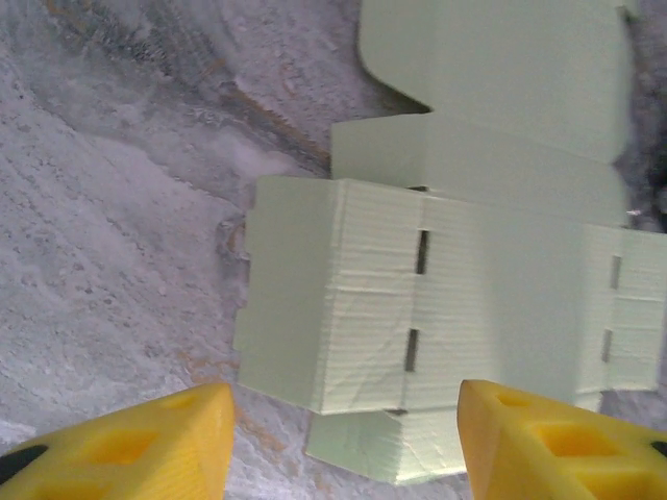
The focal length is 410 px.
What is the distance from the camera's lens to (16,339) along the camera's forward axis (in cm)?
15.5

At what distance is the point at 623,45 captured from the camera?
0.906 ft

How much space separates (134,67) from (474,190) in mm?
161

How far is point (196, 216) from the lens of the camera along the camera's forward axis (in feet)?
0.584

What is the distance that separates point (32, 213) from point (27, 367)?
6.0 cm

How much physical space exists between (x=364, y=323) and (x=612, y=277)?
0.570 feet

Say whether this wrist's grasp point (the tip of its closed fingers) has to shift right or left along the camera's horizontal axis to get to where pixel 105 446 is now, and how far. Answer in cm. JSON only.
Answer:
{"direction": "left", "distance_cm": 4.1}

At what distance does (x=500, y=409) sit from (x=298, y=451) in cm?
15.7

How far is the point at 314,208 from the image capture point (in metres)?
0.172

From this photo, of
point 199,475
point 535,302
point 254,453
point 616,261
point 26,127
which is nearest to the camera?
point 199,475

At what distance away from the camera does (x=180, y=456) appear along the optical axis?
0.065 m

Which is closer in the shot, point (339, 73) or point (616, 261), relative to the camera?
point (339, 73)

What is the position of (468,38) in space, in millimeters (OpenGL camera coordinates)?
(73, 119, -227)

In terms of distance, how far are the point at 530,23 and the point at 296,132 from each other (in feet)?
0.546

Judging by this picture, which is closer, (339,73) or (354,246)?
(354,246)

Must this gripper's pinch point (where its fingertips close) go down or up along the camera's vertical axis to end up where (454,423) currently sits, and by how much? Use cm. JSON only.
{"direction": "down", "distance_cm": 5.0}

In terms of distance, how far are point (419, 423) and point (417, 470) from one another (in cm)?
2.5

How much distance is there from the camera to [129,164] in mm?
167

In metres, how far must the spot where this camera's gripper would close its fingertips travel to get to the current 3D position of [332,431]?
0.122

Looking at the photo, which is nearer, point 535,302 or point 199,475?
point 199,475

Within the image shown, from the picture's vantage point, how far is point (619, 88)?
0.277 meters

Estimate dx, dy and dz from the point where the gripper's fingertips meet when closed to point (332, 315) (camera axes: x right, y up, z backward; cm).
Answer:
(-0.4, 0.8, -7.7)

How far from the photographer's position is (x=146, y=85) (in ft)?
0.549

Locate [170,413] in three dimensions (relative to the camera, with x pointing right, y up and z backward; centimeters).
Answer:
(-3.1, -3.0, -7.5)

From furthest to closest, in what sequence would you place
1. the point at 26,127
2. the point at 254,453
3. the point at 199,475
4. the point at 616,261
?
the point at 616,261
the point at 254,453
the point at 26,127
the point at 199,475

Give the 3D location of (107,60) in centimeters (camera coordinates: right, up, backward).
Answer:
(-9.2, 7.6, -16.1)

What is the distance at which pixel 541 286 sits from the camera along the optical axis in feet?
0.720
